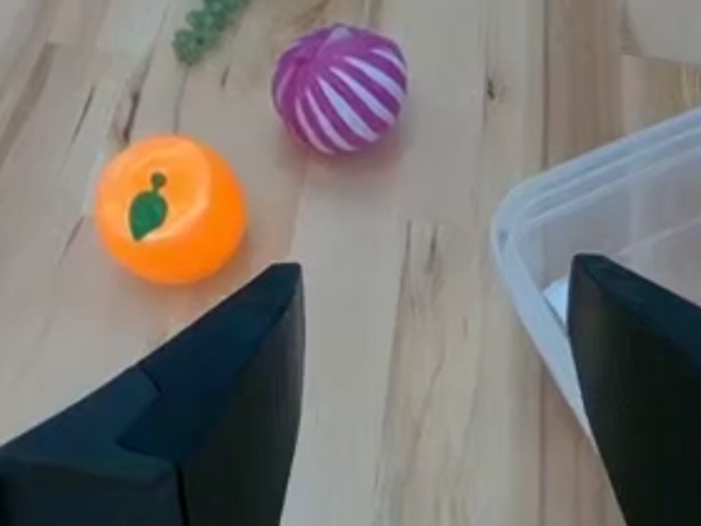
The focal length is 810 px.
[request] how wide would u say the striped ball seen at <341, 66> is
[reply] 51 millimetres
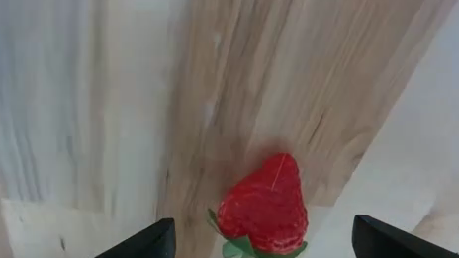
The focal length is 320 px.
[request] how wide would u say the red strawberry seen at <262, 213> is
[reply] 29 millimetres
